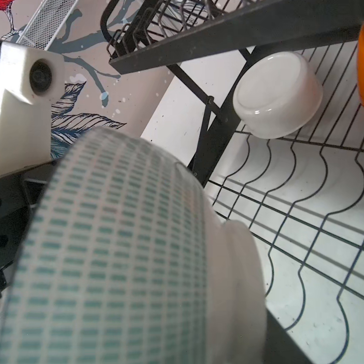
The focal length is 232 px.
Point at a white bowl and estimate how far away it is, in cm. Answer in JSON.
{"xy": [277, 100], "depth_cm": 28.6}
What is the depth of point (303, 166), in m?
0.281
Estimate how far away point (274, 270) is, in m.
0.256
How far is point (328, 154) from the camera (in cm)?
26.6
